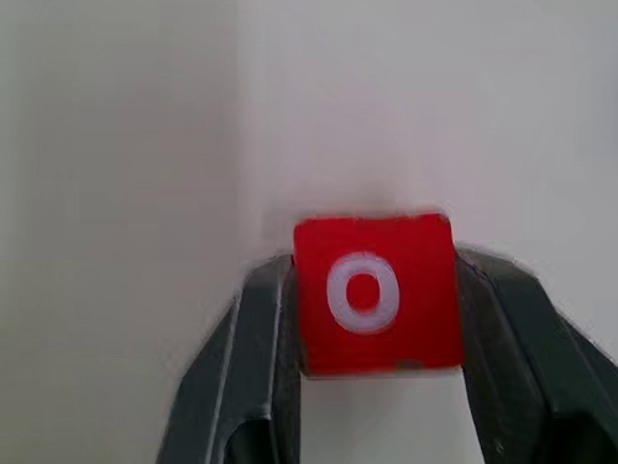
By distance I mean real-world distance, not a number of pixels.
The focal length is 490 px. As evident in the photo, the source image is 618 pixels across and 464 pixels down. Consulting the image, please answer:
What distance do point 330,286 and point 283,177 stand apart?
0.094 ft

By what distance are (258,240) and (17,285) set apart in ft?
0.174

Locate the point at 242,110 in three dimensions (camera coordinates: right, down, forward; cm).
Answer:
(-1.6, -2.9, 11.6)

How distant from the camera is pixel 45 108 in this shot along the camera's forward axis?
11.3 cm

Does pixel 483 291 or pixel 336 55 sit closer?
pixel 483 291

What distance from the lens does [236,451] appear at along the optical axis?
60mm

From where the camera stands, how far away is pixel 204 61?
118 millimetres

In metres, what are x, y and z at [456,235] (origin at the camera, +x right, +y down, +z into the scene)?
(0.032, 0.001, 0.105)

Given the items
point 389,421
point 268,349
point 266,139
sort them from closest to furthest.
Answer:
point 268,349
point 389,421
point 266,139

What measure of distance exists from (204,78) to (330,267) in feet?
0.185

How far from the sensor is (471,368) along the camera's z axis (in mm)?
84

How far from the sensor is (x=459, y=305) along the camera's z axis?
0.092 metres

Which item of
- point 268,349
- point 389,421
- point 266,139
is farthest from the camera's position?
point 266,139

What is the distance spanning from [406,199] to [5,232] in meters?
0.089

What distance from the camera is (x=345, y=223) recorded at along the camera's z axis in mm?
101

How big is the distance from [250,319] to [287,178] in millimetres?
46

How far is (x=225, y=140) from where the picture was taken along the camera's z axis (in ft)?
0.375

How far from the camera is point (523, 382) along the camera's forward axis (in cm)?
6.3

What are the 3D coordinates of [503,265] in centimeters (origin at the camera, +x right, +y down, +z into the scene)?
(3.2, 0.6, 8.1)

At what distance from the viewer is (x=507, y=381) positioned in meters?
0.067

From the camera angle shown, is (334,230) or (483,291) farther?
(334,230)

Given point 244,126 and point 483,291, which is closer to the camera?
point 483,291

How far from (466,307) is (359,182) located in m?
0.038
